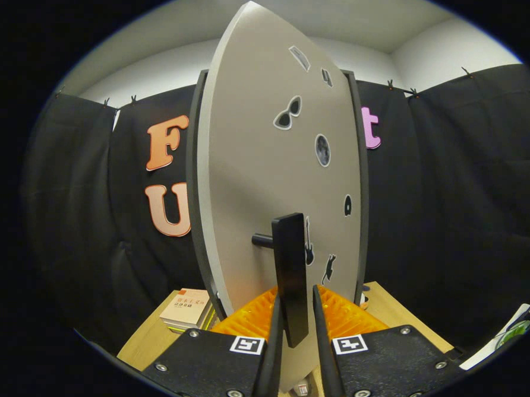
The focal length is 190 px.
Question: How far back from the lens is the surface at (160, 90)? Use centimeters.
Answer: 88.1 cm

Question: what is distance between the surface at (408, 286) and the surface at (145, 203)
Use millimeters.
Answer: 1565 mm

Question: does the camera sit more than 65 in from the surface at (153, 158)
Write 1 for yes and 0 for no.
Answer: 0

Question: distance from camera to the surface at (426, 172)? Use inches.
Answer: 31.1 in

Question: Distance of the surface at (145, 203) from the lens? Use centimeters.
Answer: 87.0 cm

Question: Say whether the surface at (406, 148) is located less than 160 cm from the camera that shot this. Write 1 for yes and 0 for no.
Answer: 1

